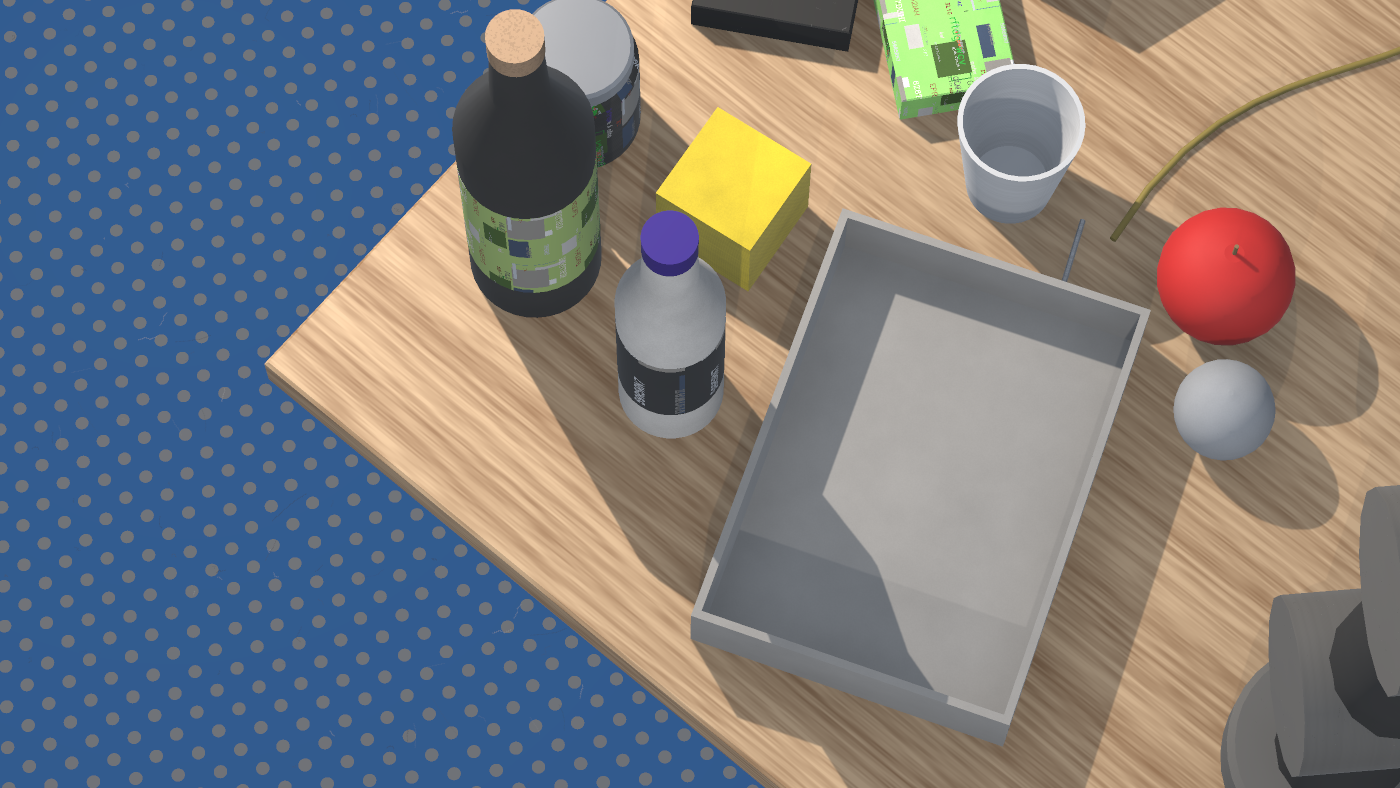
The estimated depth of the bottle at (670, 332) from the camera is 6.8 ft.
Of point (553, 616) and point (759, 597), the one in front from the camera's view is point (759, 597).
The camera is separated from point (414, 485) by 7.3 ft.
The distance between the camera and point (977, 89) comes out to 7.2 ft.
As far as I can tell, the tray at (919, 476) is 7.3 ft from the camera.
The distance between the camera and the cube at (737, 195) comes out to 7.2 ft.
